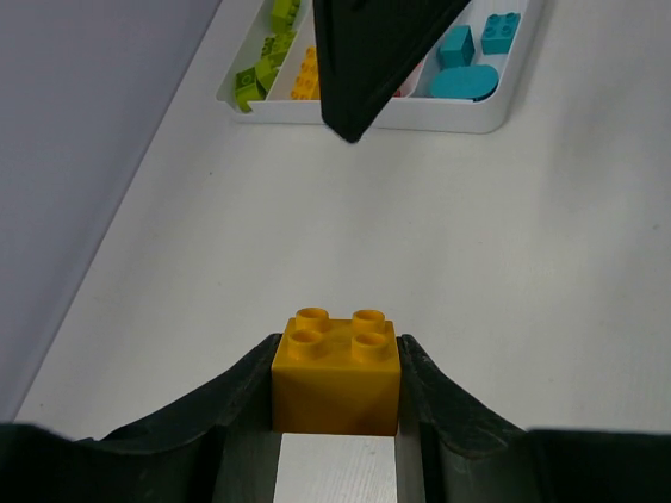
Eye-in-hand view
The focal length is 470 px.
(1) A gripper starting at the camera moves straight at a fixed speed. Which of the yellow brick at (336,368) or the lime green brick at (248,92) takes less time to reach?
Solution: The yellow brick.
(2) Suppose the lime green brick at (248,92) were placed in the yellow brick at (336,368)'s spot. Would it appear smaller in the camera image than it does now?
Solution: No.
